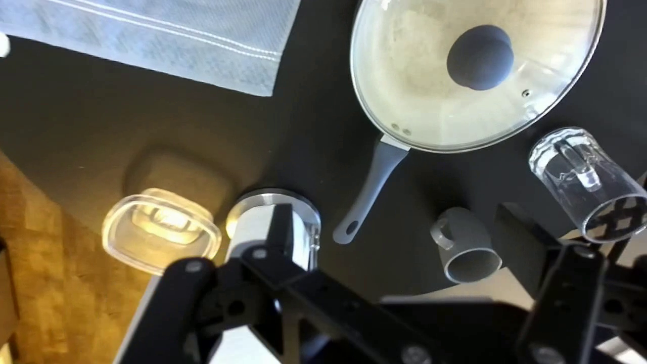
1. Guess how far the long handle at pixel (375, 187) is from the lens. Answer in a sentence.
Measured from the camera, the long handle at pixel (375, 187) is 20.0 inches away.
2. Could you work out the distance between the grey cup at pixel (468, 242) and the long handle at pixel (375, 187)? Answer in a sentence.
Between the grey cup at pixel (468, 242) and the long handle at pixel (375, 187), the distance is 6.5 inches.
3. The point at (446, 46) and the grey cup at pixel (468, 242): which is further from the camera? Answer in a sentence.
When the point at (446, 46) and the grey cup at pixel (468, 242) are compared by camera distance, the farther is the grey cup at pixel (468, 242).
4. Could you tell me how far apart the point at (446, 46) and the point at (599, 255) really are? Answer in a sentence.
The actual distance between the point at (446, 46) and the point at (599, 255) is close to 16.0 inches.
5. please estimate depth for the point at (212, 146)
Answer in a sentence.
Seen from the camera, the point at (212, 146) lies at a depth of 21.6 inches.
